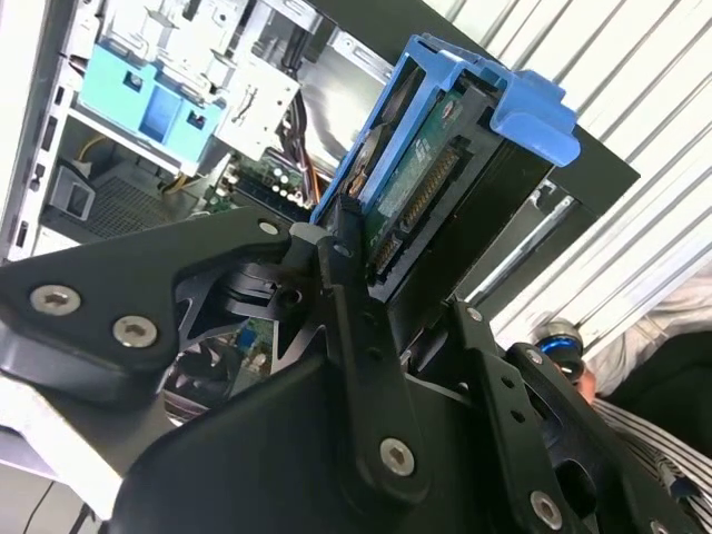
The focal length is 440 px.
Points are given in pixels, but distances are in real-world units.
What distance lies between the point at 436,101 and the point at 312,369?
87mm

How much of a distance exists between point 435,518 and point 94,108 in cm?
31.6

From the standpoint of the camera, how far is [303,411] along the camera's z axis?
0.072 meters

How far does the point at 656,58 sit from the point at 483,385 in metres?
0.463

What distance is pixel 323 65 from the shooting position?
0.420 meters

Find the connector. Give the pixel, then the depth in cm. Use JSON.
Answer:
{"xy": [412, 213], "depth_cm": 11.6}

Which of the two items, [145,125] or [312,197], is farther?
[312,197]

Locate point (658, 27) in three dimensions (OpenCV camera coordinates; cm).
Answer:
(27.6, -21.6, 39.5)

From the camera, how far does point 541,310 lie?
1.845 ft

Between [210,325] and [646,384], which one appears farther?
[646,384]

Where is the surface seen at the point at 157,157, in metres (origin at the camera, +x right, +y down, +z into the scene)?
(-0.135, -0.074, 0.301)

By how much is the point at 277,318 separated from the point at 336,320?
30 mm

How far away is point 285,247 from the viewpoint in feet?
0.365

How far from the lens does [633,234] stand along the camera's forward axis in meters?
0.501

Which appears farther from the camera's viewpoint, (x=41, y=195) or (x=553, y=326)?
(x=553, y=326)

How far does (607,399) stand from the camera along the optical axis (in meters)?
0.916

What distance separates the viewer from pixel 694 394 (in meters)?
0.768

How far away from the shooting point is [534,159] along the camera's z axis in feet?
0.343
